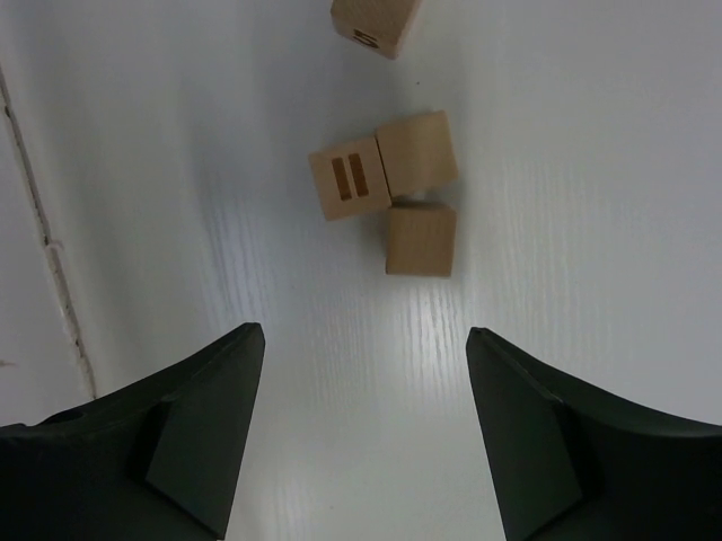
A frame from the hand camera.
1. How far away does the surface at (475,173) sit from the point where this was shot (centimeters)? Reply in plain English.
Measured from the camera, the surface at (475,173) is 21.2 cm away.
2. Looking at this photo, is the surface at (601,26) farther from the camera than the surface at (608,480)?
Yes.
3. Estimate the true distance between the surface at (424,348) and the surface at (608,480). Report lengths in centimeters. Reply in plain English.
The segment joining the surface at (424,348) and the surface at (608,480) has a length of 17.2 cm.
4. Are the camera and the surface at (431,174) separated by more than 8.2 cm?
Yes.
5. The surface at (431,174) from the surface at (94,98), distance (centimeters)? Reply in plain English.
The direct distance between the surface at (431,174) and the surface at (94,98) works out to 16.3 cm.
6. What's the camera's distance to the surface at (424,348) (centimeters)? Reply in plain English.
Seen from the camera, the surface at (424,348) lies at a depth of 23.5 cm.
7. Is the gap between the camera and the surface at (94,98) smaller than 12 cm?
No.
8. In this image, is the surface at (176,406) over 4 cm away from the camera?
Yes.
